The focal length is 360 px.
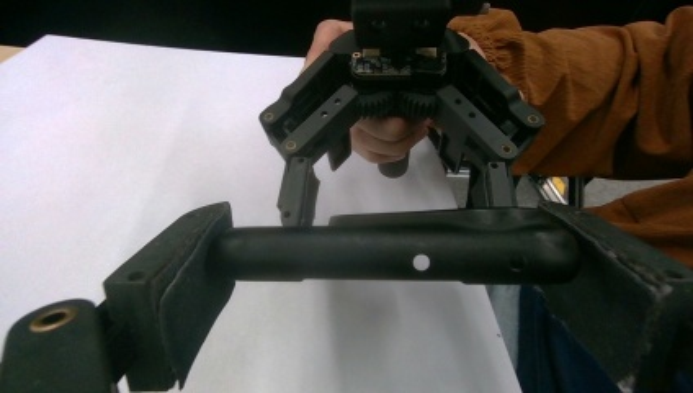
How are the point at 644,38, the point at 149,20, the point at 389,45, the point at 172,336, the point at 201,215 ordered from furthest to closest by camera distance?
1. the point at 149,20
2. the point at 644,38
3. the point at 389,45
4. the point at 201,215
5. the point at 172,336

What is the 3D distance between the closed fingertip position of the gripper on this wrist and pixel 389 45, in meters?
0.105

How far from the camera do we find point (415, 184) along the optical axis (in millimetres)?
338

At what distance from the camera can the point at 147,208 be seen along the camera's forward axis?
27.9 cm

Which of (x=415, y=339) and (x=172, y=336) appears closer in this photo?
(x=172, y=336)

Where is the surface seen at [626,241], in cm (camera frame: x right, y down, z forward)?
(5.7, 0.9, 7.1)

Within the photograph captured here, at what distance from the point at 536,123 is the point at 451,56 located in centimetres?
5.5

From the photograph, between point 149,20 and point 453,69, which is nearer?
point 453,69

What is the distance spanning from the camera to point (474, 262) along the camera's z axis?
0.248 feet

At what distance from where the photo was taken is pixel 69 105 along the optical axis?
0.364 m

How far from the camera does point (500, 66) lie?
268 millimetres

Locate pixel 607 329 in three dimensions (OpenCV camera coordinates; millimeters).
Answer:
(51, 26, 69)

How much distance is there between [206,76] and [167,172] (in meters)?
0.186

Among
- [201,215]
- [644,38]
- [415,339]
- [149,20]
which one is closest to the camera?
[201,215]

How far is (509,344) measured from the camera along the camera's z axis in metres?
0.255

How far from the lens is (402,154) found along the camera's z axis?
23.6 cm

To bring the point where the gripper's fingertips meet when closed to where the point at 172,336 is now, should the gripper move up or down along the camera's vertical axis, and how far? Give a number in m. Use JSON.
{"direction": "down", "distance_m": 0.019}

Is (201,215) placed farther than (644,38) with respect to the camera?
No

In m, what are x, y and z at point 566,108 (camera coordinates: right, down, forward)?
(0.184, -0.073, 0.295)

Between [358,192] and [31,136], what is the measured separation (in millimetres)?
305

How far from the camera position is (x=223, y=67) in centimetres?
46.2

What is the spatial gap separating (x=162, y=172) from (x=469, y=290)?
27.3 centimetres

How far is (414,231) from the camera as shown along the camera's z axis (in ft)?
0.259

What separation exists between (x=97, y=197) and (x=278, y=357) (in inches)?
7.83

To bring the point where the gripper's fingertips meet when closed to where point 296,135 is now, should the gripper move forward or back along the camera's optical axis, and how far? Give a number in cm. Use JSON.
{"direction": "forward", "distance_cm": 6.0}

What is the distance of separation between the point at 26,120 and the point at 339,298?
348 millimetres

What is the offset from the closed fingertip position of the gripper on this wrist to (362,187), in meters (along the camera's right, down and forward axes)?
(0.004, -0.016, 0.215)
